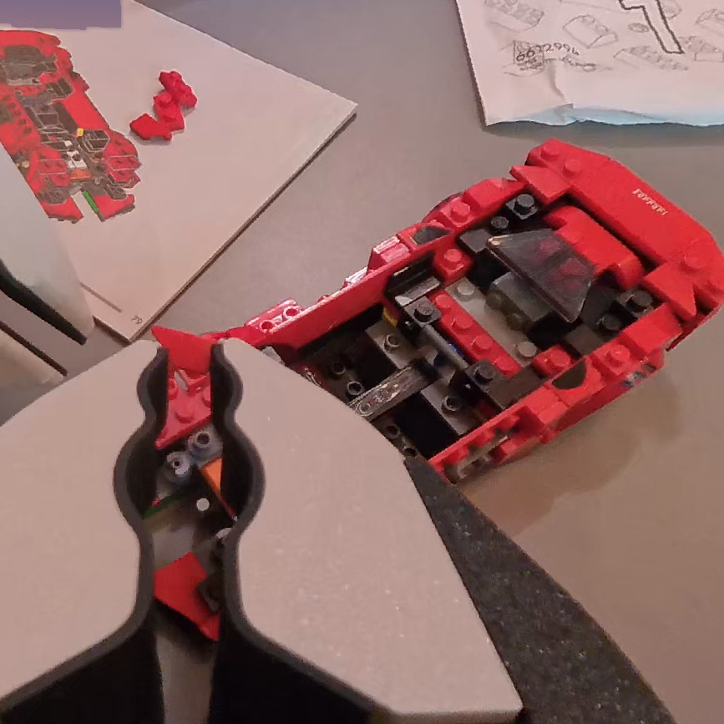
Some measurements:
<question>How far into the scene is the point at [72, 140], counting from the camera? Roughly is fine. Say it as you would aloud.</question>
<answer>twenty-three centimetres</answer>
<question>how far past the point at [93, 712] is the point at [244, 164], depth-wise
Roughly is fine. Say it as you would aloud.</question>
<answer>seventeen centimetres</answer>
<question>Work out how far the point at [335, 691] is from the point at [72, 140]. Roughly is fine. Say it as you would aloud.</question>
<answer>twenty-three centimetres</answer>
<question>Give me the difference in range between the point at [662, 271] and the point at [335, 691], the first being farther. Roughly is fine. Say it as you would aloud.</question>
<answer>thirteen centimetres</answer>
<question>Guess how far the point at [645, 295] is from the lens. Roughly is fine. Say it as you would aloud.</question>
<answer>twenty centimetres</answer>
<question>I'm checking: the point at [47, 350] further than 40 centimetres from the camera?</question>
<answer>no</answer>
